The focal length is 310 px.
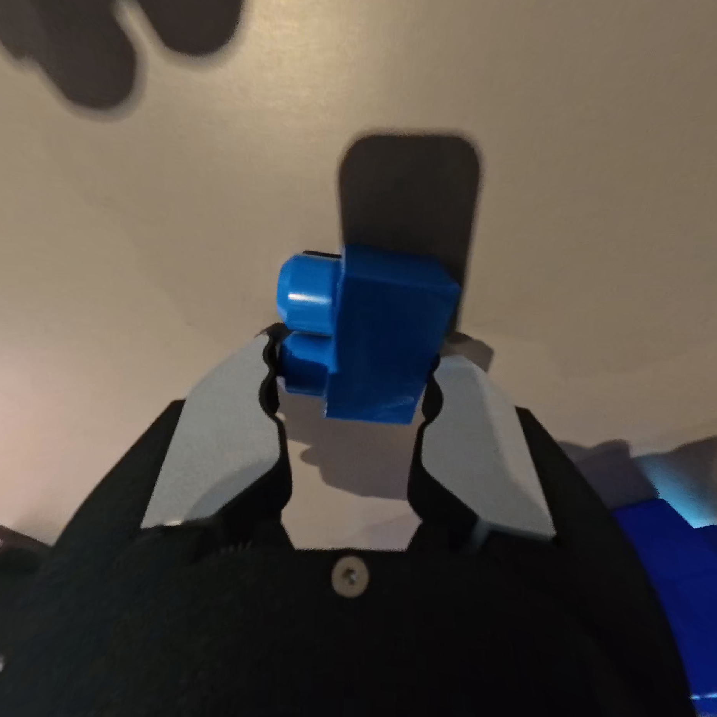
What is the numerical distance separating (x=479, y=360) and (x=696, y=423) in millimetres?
154

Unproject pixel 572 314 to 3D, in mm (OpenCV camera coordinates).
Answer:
(97, -20, 142)

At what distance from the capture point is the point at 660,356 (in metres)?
0.159

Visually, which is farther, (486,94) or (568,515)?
(486,94)

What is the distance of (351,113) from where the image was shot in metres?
0.096

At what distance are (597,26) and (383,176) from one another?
6.7cm

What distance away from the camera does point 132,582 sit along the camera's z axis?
5.0cm

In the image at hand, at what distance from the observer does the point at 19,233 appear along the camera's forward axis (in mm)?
111

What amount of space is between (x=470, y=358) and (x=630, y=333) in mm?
75

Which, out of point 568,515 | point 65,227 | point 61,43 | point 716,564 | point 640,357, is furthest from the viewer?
point 716,564

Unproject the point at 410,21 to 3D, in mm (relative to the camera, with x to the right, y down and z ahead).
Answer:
(14, -90, 85)

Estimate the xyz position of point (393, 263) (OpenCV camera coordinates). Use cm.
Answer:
(1.2, -3.3, 10.8)

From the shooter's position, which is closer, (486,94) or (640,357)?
(486,94)

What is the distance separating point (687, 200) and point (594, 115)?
52 millimetres

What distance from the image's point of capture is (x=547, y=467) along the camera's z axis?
73mm

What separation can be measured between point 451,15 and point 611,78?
5.1cm

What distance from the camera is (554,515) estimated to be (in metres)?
0.063

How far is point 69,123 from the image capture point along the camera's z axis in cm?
9.3

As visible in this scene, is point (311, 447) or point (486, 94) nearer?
point (486, 94)

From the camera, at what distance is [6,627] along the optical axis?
0.253m

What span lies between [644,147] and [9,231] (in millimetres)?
221

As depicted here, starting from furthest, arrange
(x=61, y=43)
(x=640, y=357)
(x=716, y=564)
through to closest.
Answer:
(x=716, y=564), (x=640, y=357), (x=61, y=43)

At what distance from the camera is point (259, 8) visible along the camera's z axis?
8.2 centimetres
